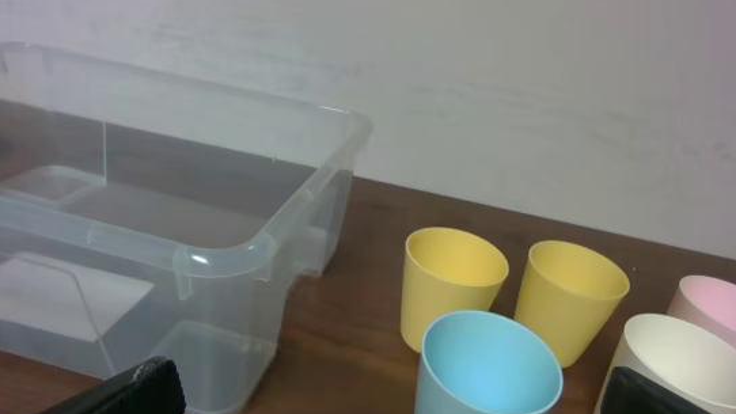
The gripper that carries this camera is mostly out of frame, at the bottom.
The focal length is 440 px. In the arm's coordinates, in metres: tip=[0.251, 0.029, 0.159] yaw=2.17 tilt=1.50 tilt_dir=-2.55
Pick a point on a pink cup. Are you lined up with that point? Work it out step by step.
Pink cup: pixel (732, 300)
Spot straight below the gripper: below the picture
Gap right in the picture ≈ 0.286 m
Gap up in the picture ≈ 0.216 m
Picture right, in the arm's axes = (cos(yaw), sin(yaw)) = (cos(2.17), sin(2.17)) = (-0.564, 0.826)
Picture up, in the arm's axes = (-sin(yaw), cos(yaw)) = (-0.826, -0.564)
Move = gap right × picture right + gap up × picture up = 0.286 × (-0.564, 0.826) + 0.216 × (-0.826, -0.564) = (-0.340, 0.114) m
Target = tip + move = (0.251, 0.029) + (-0.340, 0.114) = (-0.089, 0.143) m
Distance to move = √((-0.340)² + 0.114²) = 0.359 m
Lined up (within 0.02 m)? 0.359 ≥ 0.02, so no
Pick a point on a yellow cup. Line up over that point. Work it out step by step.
Yellow cup: pixel (458, 268)
Spot straight below the gripper: below the picture
Gap right in the picture ≈ 0.069 m
Gap up in the picture ≈ 0.235 m
Picture right, in the arm's axes = (cos(yaw), sin(yaw)) = (cos(2.17), sin(2.17)) = (-0.564, 0.826)
Picture up, in the arm's axes = (-sin(yaw), cos(yaw)) = (-0.826, -0.564)
Move = gap right × picture right + gap up × picture up = 0.069 × (-0.564, 0.826) + 0.235 × (-0.826, -0.564) = (-0.233, -0.076) m
Target = tip + move = (0.251, 0.029) + (-0.233, -0.076) = (0.018, -0.047) m
Distance to move = √((-0.233)² + (-0.076)²) = 0.245 m
Lined up before the move (within 0.02 m)? 0.245 ≥ 0.02, so no
